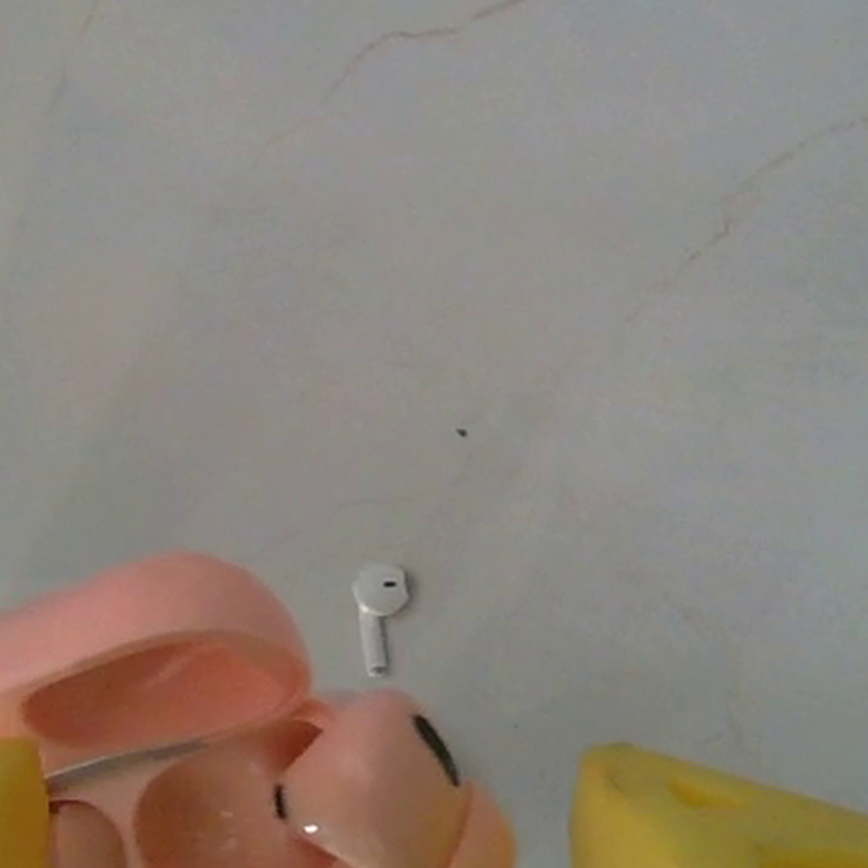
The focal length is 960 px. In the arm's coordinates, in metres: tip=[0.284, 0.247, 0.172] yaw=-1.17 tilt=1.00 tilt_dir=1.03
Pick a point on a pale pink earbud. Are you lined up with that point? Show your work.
Pale pink earbud: at (379, 796)
Going straight down, the gripper lands at: (309, 786)
Offset right in the image: about 0.008 m
Offset up in the image: about 0.000 m
Image right, in the arm's axes = (cos(yaw), sin(yaw)) = (cos(-1.17), sin(-1.17)) = (0.390, -0.921)
Image up, in the arm's axes = (-sin(yaw), cos(yaw)) = (0.921, 0.390)
Move = offset right * image right + offset up * image up = 0.008 * (0.390, -0.921) + 0.000 * (0.921, 0.390) = (0.003, -0.007) m
Target = tip + move = (0.284, 0.247) + (0.003, -0.007) = (0.287, 0.240) m
Length of the move = sqrt(0.003^2 + (-0.007)^2) = 0.008 m
Lined up (within 0.02 m)? 0.008 < 0.02, so yes
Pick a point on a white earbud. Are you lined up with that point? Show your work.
White earbud: at (379, 585)
Going straight down, the gripper lands at: (309, 786)
Offset right in the image: about -0.108 m (as if seen from straight overhead; perspective puts the point's pixel right of the landing spot)
Offset up in the image: about 0.046 m
Image right, in the arm's axes = (cos(yaw), sin(yaw)) = (cos(-1.17), sin(-1.17)) = (0.390, -0.921)
Image up, in the arm's axes = (-sin(yaw), cos(yaw)) = (0.921, 0.390)
Move = offset right * image right + offset up * image up = -0.108 * (0.390, -0.921) + 0.046 * (0.921, 0.390) = (0.000, 0.117) m
Target = tip + move = (0.284, 0.247) + (0.000, 0.117) = (0.284, 0.364) m
Length of the move = sqrt(0.000^2 + 0.117^2) = 0.117 m
Lined up (within 0.02 m)? 0.117 >= 0.02, so no
